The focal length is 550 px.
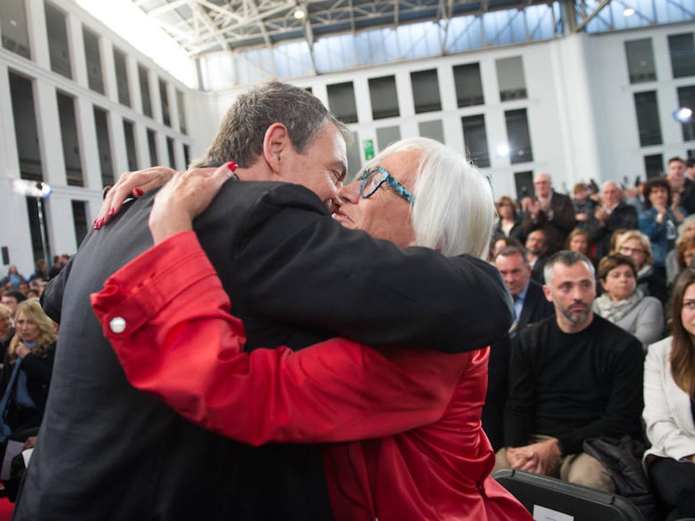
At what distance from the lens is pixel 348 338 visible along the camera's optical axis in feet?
3.63

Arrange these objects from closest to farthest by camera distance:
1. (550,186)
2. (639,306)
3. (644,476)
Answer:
(644,476) → (639,306) → (550,186)

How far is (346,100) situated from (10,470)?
2340 cm

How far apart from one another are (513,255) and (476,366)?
3.41 meters

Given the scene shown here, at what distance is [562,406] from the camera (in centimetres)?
355

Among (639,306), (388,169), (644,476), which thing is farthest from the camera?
(639,306)

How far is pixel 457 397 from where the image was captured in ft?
4.51

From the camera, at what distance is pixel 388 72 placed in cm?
2545

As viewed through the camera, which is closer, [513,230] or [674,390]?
[674,390]

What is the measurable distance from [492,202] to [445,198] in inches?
6.2

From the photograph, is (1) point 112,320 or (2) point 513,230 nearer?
(1) point 112,320

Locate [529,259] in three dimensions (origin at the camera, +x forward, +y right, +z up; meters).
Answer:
(6.48, 2.11, 0.02)

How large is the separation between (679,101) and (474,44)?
29.6ft

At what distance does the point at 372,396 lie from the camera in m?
1.12

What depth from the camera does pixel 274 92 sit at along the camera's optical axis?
1723 mm

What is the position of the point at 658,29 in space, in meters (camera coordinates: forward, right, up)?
(23.95, 13.20, 9.84)

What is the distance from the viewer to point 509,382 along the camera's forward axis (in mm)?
3787

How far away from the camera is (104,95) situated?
19310mm

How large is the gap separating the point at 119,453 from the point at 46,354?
4.14 meters

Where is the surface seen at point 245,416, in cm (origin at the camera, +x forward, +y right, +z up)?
(98, -18, -28)

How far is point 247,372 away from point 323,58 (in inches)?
1037

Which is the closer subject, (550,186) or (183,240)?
(183,240)

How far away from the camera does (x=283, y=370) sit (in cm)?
105
